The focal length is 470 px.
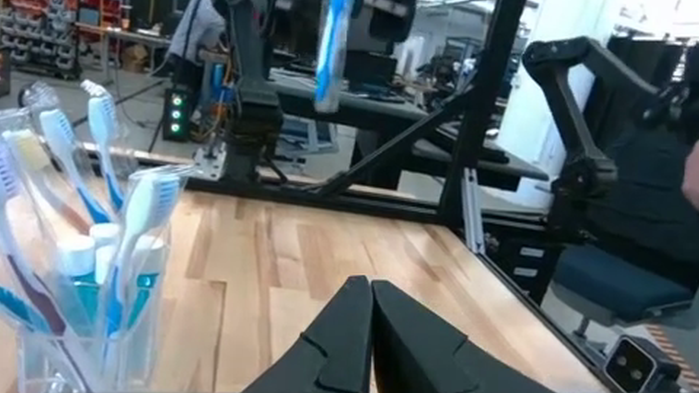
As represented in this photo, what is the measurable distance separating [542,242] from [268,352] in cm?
52.1

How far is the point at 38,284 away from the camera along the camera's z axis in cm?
19.8

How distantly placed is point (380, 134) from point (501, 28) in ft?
1.11

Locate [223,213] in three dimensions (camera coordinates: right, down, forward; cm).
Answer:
(-15.1, 2.0, 55.9)

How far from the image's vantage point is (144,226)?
191 mm

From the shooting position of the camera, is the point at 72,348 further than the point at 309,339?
Yes

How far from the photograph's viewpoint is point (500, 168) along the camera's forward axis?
0.91 m

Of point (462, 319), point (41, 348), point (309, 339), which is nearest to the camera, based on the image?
point (309, 339)

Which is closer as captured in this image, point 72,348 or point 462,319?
point 72,348

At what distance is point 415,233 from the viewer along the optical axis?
2.093ft

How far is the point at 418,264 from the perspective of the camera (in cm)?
54.7

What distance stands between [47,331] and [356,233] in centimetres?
41.0

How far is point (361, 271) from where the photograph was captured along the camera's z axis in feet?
1.64

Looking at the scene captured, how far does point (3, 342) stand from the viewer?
29.1cm

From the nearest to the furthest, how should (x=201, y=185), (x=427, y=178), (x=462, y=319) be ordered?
(x=462, y=319) → (x=201, y=185) → (x=427, y=178)

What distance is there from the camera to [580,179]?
2.376 feet

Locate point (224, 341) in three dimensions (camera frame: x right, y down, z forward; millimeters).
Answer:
(-94, 109, 345)

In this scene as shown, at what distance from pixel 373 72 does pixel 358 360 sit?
1.05 metres

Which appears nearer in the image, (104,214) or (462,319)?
(104,214)

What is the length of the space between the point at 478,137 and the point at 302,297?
0.38 m

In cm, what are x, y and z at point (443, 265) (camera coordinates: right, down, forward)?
(11.0, 8.2, 55.9)

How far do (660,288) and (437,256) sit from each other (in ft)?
3.15

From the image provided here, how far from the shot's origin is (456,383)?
0.06m
